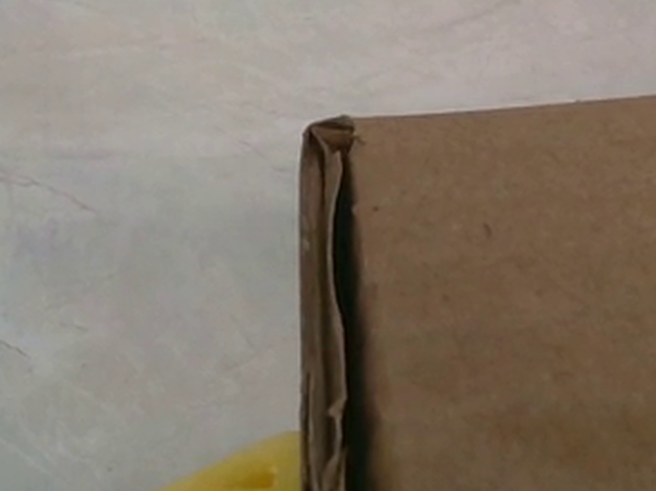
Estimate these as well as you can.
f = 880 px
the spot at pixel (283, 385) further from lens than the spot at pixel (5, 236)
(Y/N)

N

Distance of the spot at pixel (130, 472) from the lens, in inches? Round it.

Roughly 9 inches

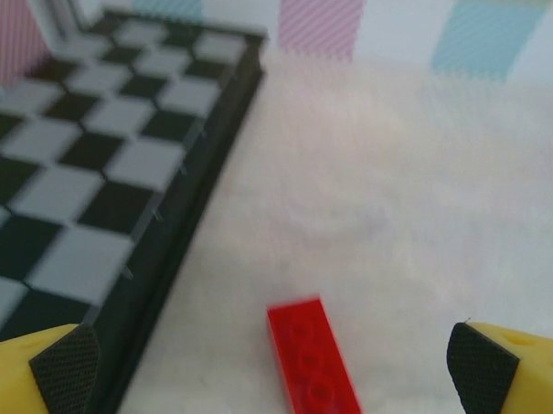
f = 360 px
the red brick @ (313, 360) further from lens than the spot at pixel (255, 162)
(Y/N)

N

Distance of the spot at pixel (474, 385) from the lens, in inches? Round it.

Roughly 3 inches

